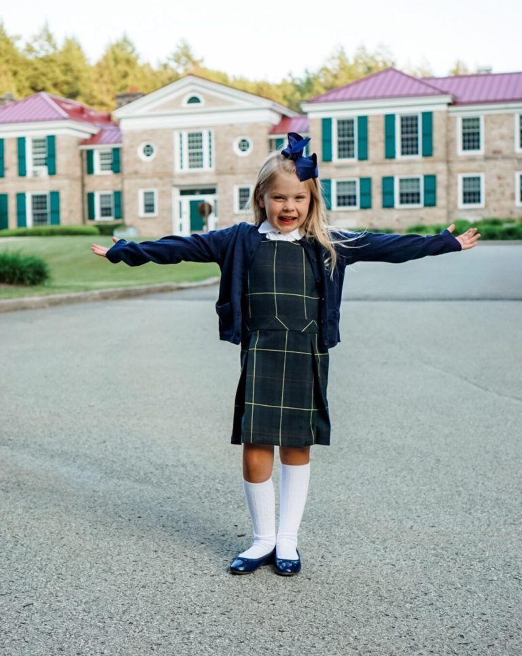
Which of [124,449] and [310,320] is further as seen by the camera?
[124,449]

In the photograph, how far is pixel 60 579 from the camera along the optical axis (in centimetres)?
346

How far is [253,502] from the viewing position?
3.63m

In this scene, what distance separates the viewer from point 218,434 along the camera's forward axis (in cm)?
611

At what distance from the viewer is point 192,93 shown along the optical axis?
4588cm

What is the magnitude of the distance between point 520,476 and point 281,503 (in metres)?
1.87

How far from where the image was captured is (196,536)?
4.02 meters

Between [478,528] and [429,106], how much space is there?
4029cm

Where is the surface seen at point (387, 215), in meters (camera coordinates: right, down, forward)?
(5.70, -5.07, 42.97)

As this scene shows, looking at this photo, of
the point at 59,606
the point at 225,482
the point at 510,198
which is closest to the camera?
the point at 59,606

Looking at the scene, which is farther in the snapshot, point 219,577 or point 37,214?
point 37,214

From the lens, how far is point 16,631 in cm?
298

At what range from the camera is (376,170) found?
43188 millimetres

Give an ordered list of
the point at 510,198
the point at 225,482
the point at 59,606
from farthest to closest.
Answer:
the point at 510,198
the point at 225,482
the point at 59,606

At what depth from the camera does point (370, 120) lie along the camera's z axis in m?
43.2

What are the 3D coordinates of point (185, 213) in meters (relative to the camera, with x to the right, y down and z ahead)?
(-3.72, -5.64, 46.69)

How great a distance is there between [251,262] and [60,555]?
1.38m

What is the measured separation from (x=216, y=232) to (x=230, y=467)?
76.1 inches

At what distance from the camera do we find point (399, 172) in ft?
141

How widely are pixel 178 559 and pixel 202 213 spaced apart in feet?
109

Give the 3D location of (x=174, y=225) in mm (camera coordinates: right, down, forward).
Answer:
(-4238, -5019, 46469)

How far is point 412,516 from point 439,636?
53.9 inches

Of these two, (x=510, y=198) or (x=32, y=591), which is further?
(x=510, y=198)
